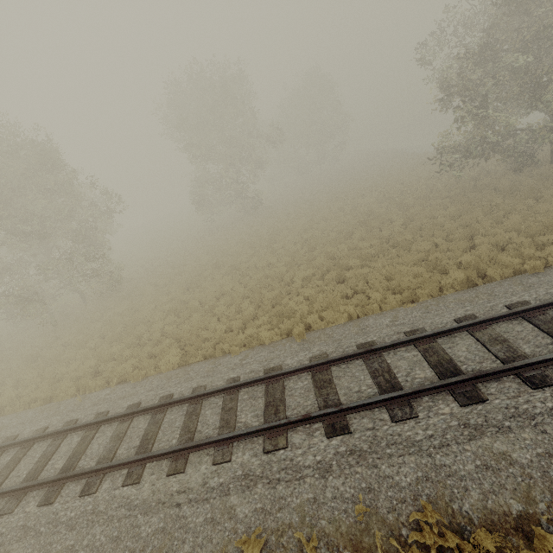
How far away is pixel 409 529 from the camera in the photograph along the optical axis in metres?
4.39

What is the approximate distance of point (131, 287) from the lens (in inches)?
814

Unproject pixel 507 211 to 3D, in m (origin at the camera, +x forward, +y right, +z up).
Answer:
(13.97, 11.68, 3.30)

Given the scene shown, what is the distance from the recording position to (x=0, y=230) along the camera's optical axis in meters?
14.4

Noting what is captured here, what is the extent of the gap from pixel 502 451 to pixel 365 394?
250 centimetres

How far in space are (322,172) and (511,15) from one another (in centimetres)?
3480

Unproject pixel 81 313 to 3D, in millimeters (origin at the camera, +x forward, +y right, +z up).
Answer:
(18750, -13213, -2490)

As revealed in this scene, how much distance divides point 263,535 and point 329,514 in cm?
119

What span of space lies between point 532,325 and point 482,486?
4319 millimetres

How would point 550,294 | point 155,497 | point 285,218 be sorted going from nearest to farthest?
point 155,497, point 550,294, point 285,218

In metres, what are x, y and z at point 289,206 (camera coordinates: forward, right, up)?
(30.73, 1.49, 7.83)

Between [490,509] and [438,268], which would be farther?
[438,268]

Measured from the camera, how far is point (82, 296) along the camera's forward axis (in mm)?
20453

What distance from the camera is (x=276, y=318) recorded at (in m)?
10.8

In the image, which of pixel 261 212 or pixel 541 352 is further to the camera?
pixel 261 212

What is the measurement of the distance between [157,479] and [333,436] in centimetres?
401

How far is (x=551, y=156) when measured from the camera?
16500mm

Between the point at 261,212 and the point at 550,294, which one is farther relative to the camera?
the point at 261,212

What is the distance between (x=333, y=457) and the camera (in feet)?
18.0

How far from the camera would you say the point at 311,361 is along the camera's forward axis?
25.7ft

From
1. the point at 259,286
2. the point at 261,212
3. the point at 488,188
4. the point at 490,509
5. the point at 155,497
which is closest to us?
the point at 490,509

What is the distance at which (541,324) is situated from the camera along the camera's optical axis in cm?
666

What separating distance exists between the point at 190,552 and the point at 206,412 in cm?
282
